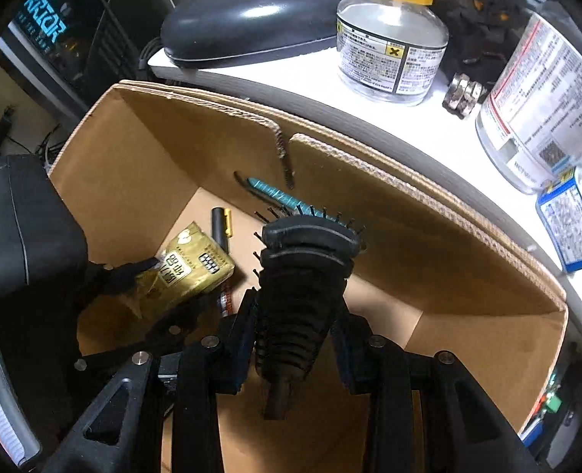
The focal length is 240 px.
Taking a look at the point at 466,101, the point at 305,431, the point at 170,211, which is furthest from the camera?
the point at 170,211

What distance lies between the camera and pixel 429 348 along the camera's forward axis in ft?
0.452

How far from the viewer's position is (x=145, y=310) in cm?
15.9

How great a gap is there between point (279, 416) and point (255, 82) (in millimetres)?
151

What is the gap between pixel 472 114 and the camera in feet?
0.232

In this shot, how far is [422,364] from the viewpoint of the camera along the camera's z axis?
0.214 ft

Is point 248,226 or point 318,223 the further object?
point 248,226

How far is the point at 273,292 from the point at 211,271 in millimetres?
96

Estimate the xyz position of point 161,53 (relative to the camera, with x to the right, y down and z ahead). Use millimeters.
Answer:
(-97, -137, 117)

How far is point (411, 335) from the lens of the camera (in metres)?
0.176

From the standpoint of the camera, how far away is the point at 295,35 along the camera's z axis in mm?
83

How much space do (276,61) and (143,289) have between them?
0.182 metres

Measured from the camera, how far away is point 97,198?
0.130 m

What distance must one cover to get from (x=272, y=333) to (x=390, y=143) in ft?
0.286

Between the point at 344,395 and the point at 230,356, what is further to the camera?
the point at 344,395

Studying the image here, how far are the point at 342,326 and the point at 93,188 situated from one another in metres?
0.181

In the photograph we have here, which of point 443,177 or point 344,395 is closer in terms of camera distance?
point 443,177

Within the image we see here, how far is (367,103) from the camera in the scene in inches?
3.07

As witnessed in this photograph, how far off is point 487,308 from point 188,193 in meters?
0.265

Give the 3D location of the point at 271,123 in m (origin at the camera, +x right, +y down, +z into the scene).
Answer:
(-0.007, -0.038, 0.073)

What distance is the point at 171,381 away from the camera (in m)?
0.061

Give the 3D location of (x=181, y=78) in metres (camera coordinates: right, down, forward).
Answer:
(-0.067, -0.096, 0.109)

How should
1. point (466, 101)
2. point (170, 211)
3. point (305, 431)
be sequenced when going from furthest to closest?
point (170, 211) → point (305, 431) → point (466, 101)
